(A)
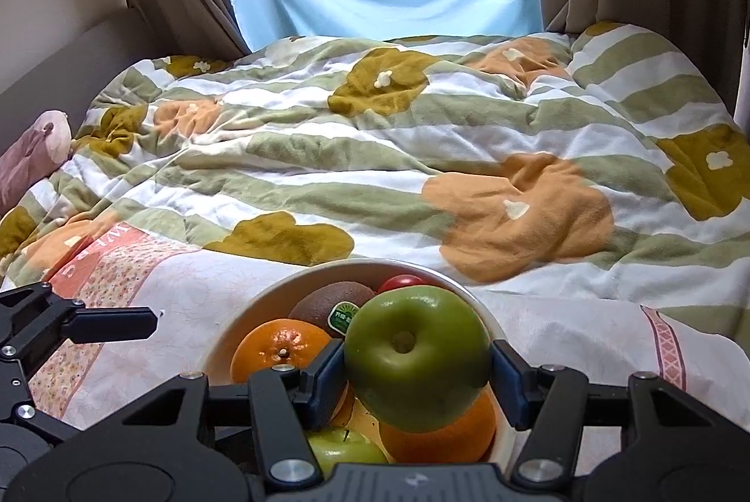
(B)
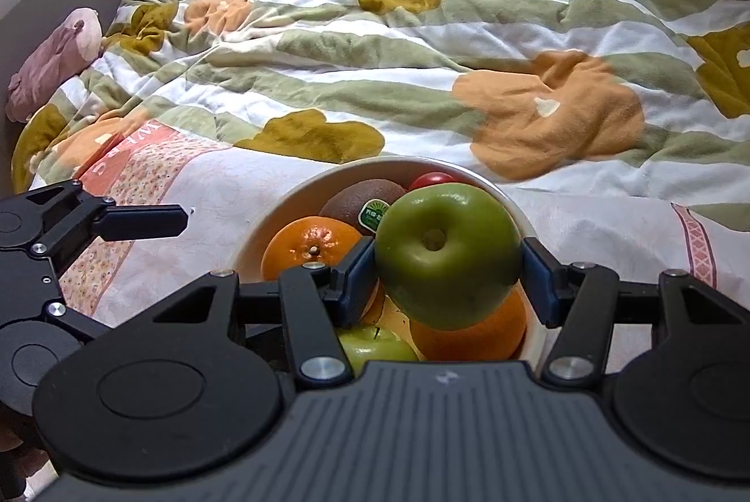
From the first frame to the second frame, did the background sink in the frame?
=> No.
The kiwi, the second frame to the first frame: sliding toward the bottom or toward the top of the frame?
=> Toward the bottom.
